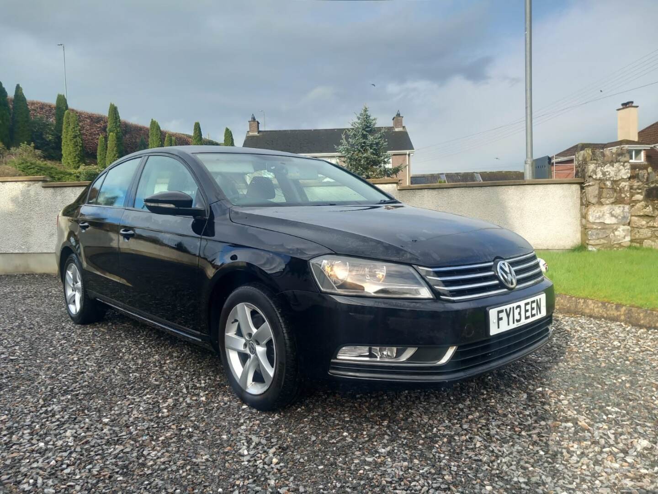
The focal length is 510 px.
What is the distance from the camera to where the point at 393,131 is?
51.0 m

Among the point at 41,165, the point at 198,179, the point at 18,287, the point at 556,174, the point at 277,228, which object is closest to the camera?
the point at 277,228

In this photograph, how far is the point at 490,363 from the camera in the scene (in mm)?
2635

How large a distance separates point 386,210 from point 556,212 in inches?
234

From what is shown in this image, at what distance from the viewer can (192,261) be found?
3.20 meters

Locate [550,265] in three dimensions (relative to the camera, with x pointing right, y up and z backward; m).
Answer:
(2.93, -0.24, -6.79)

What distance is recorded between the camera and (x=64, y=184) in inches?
335

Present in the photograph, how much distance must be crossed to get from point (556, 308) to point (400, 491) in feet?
12.1

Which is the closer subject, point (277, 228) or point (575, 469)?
point (575, 469)

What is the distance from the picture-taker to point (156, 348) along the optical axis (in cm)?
417

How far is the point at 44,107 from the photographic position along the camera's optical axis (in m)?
35.4

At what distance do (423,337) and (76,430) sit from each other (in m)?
1.87

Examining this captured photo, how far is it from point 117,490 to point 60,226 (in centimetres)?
389

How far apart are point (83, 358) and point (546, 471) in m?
3.31

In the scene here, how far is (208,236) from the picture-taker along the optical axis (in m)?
3.13

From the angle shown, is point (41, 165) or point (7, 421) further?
point (41, 165)

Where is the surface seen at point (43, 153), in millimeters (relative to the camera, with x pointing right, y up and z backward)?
(-17588, 5788, -31719)

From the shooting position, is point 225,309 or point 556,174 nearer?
point 225,309

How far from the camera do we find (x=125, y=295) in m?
4.03

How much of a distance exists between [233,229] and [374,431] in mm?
1359

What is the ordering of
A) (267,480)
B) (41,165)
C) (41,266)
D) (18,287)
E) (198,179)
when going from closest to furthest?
(267,480)
(198,179)
(18,287)
(41,266)
(41,165)

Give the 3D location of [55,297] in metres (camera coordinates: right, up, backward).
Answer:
(-3.49, -0.65, -6.57)

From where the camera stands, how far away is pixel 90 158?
35.0m
